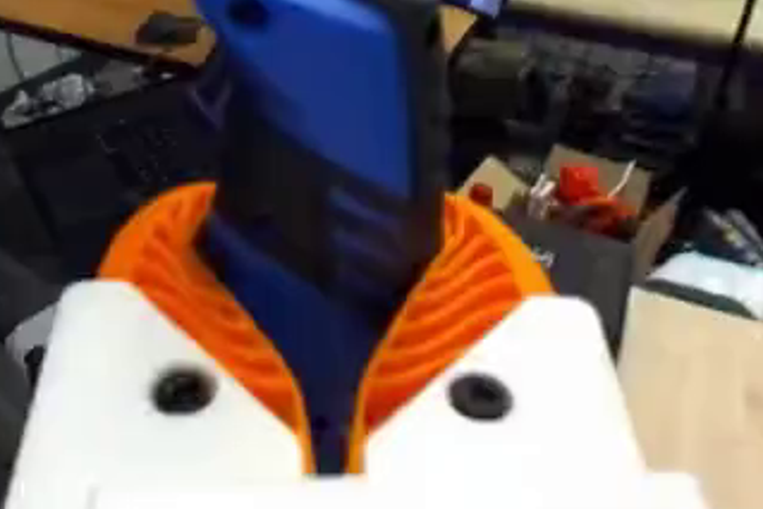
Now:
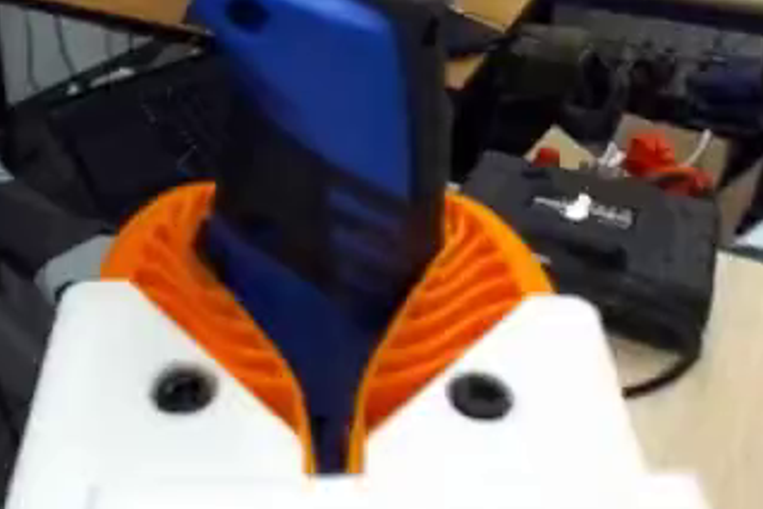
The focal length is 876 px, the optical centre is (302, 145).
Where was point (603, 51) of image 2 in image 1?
[543, 66]
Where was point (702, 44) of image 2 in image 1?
[636, 60]
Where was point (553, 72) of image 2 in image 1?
[495, 88]
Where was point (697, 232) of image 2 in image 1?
[612, 271]
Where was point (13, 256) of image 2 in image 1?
out of view
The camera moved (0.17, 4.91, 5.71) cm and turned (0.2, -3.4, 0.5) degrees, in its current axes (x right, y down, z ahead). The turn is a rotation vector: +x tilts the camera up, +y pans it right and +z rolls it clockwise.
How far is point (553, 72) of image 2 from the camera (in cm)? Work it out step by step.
In image 1: (495, 88)
Lens distortion: small
With the camera's turn undone = (495, 88) rotated by (-0.2, 3.4, -0.5) degrees = (550, 88)
Shift in y = 88 − 72 = 16 px
Pixels from centre = 88 − 145 = -57 px
Depth = (focal length × move down − pixels from centre × move ahead) ÷ shift = (876 × 4.91 − (-57) × 5.71) ÷ 16 = (4301.16 − (-325.47)) ÷ 16 = 4626.63 ÷ 16 = 289.2 cm
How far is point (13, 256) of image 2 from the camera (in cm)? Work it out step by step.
In image 1: out of view, so can't triangulate
Depth ≈ 47.3 cm
